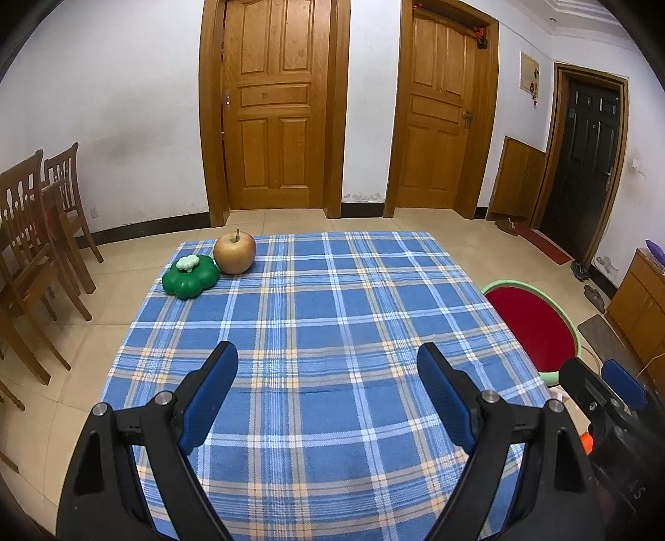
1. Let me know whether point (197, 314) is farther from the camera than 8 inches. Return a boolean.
true
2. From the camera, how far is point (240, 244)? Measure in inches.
about 14.5 inches
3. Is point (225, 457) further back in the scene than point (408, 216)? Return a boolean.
false
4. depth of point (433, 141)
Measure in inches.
about 73.2 inches
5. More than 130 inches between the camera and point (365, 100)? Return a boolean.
false
